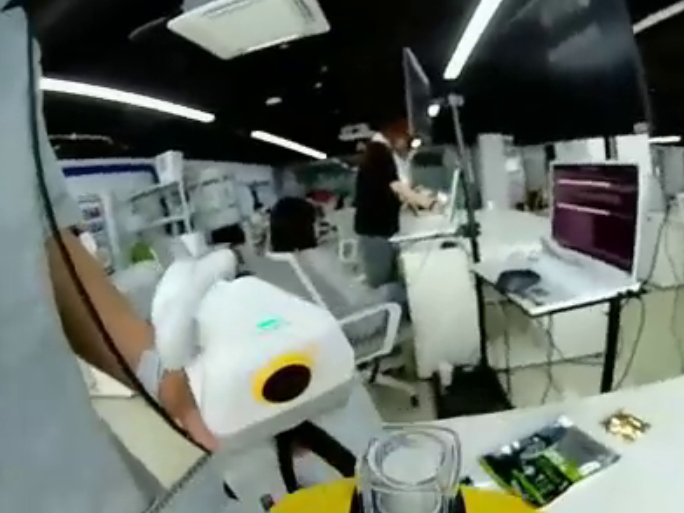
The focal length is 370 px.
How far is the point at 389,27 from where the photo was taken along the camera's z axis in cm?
298.8

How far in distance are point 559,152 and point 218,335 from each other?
5.44 metres

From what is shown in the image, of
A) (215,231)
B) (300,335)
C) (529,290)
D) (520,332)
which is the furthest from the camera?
(215,231)

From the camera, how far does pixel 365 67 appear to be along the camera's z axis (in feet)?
12.69

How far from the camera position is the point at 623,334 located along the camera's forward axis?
195.4cm

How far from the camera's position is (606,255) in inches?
24.25

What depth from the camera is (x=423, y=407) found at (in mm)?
1614

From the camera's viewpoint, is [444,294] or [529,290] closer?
[529,290]

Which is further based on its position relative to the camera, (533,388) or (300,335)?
(533,388)

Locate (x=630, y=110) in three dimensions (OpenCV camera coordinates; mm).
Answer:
(413, -247, 401)

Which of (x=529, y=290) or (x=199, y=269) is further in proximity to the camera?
(x=529, y=290)

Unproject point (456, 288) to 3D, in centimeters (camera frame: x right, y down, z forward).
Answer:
(55.7, 15.3, 174.1)

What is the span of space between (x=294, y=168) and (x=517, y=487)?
18.063ft

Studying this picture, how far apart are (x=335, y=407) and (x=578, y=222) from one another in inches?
30.99

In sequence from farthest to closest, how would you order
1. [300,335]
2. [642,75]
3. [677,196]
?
1. [677,196]
2. [642,75]
3. [300,335]

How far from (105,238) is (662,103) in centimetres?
790.4

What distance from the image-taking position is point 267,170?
18.511 ft

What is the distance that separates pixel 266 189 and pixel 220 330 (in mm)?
5781

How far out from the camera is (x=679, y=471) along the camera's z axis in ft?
0.79

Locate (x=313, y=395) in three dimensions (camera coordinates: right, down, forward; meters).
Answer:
(-0.013, 0.057, 0.147)

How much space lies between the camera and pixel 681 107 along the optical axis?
3355 millimetres

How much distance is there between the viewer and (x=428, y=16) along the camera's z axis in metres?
2.77

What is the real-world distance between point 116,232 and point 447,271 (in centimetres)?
442.0
